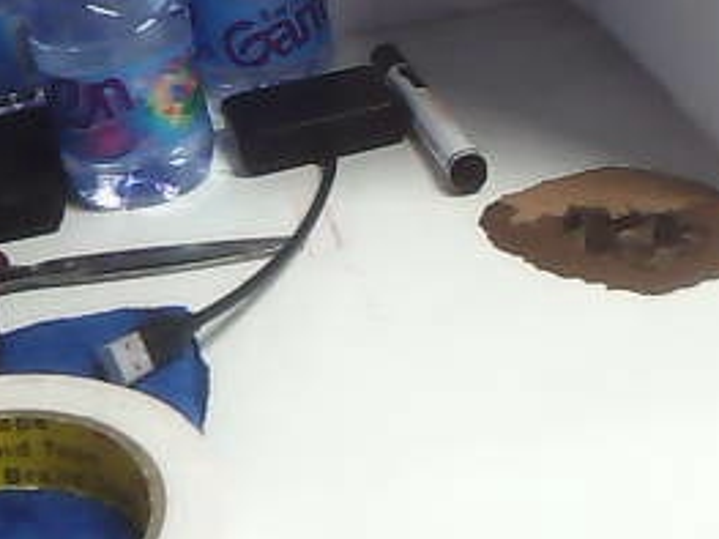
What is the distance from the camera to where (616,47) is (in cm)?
59.3

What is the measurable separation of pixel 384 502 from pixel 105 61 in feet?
0.750

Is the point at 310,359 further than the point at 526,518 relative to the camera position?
Yes

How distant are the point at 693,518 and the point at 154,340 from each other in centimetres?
16.9

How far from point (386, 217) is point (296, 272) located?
1.83 inches

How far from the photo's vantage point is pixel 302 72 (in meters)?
0.611

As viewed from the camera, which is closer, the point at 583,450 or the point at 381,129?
the point at 583,450

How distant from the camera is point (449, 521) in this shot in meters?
0.340

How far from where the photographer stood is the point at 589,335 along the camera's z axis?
15.87 inches

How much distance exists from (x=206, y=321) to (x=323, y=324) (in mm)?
41

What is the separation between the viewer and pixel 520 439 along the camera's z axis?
365 millimetres

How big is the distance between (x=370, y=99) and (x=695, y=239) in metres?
0.168

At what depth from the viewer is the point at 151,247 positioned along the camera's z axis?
48.9cm

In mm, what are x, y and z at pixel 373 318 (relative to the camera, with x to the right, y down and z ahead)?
(5, 17, 428)

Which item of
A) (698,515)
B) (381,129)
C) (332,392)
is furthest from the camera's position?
(381,129)

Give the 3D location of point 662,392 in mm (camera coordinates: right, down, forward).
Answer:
(90, 37, 374)

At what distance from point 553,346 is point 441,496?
7.6 centimetres

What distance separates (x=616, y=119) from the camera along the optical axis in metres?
0.529

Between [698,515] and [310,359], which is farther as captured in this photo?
[310,359]

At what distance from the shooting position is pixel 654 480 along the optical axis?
0.343 m

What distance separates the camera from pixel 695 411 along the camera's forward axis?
14.37 inches

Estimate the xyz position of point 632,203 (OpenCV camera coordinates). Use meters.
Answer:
(0.101, -0.024, 0.466)

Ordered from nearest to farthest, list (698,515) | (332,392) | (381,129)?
1. (698,515)
2. (332,392)
3. (381,129)
